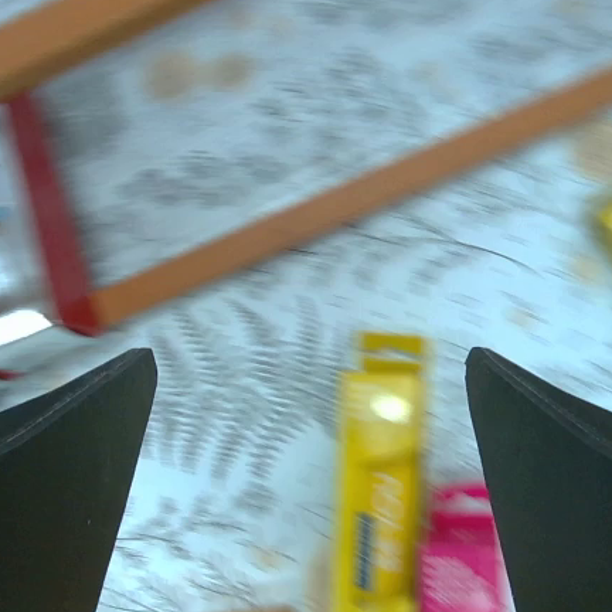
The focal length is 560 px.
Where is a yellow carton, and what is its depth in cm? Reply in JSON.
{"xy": [384, 397], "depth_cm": 25.7}
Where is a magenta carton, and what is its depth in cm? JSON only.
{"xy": [462, 582], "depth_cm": 23.2}
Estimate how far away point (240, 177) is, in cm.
32.9
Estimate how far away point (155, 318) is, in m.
0.321
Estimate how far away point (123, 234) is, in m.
0.335
